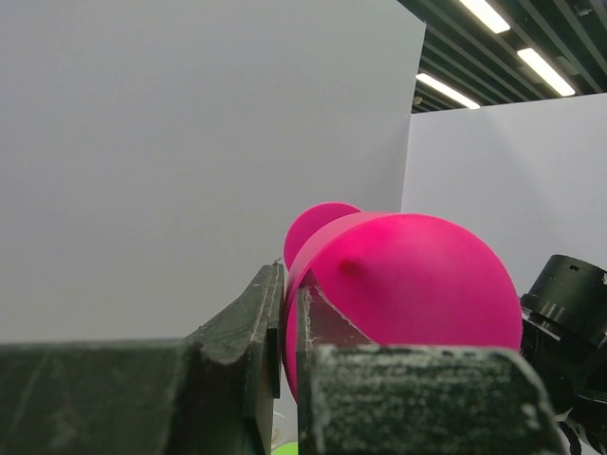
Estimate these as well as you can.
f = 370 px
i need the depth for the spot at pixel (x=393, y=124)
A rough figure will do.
Approximately 1.04 m.
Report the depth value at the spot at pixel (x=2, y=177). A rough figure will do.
Approximately 0.51 m.
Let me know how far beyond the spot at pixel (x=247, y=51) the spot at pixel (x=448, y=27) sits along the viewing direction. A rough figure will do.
Approximately 1.88 m.
